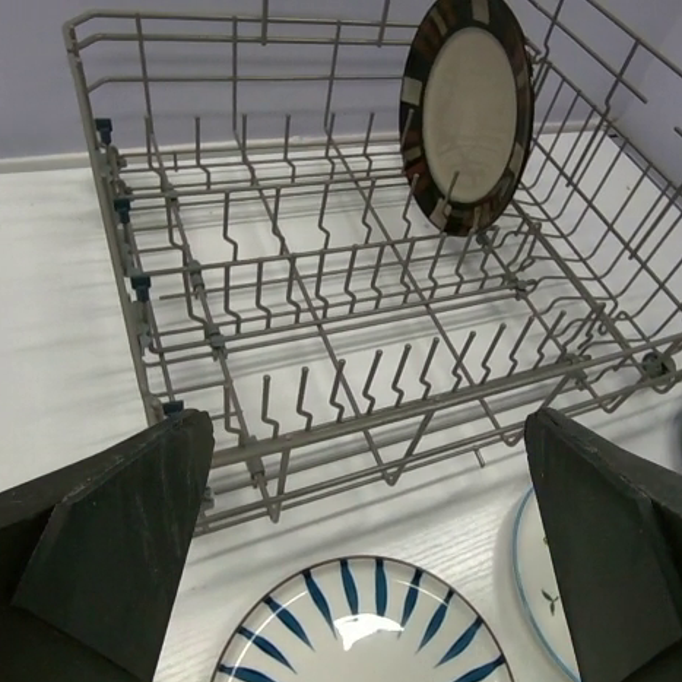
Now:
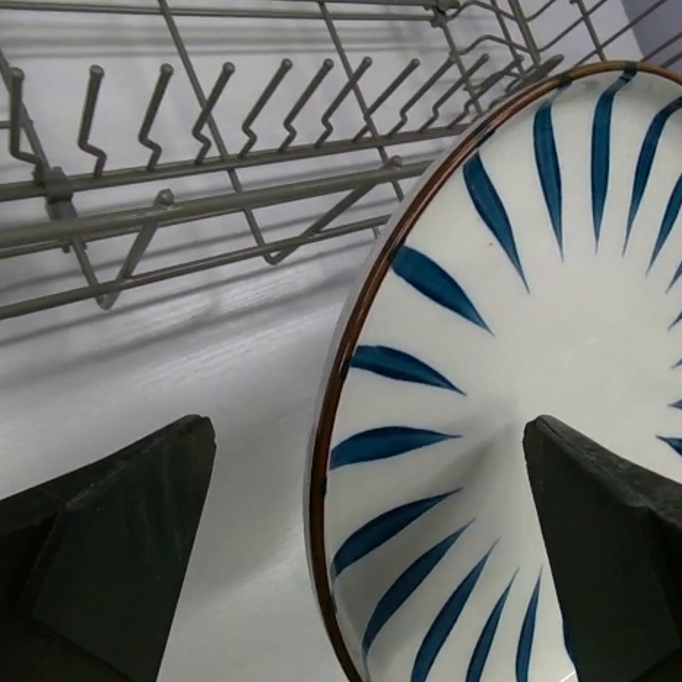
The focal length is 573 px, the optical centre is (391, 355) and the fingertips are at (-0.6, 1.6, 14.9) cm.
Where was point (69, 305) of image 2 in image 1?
[255, 522]
